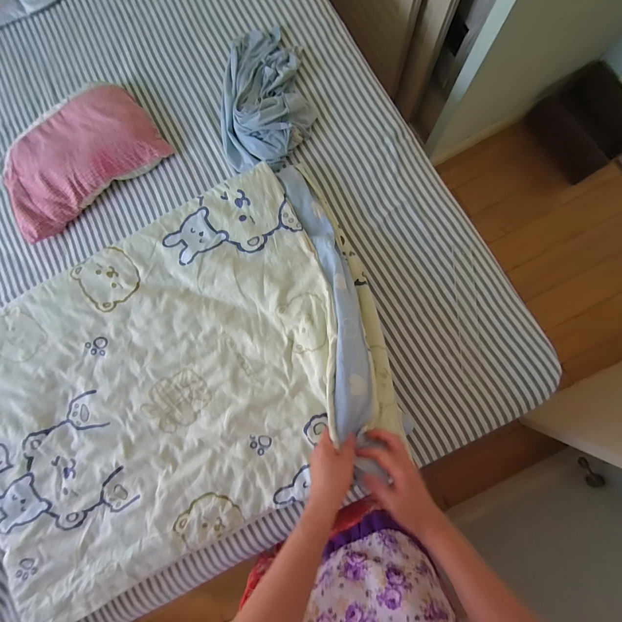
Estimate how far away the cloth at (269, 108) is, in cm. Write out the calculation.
Endpoints: (274, 26), (274, 170)
Actual span ≈ 34.0 cm
Span in the image = 170 − 26 = 144 px
Focal length ≈ 290 px
Distance from the camera = focal length × actual span ÷ span in the image = 290 × 34.0 ÷ 144 = 68.5 cm
